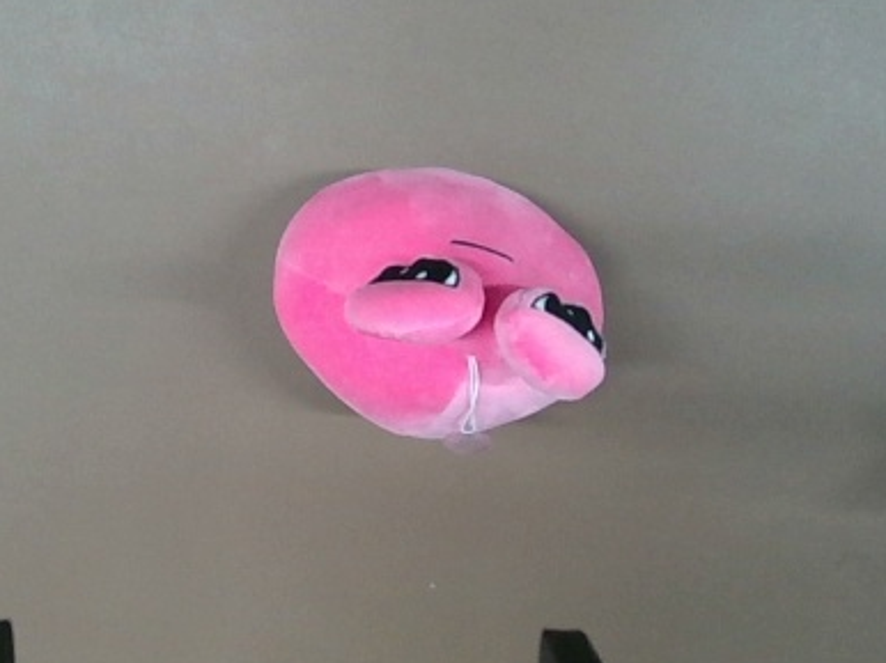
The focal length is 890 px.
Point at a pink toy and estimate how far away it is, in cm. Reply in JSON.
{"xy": [434, 294], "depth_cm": 40.1}
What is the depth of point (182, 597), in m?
0.65
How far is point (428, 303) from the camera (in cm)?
40.0
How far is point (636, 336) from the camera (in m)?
0.59
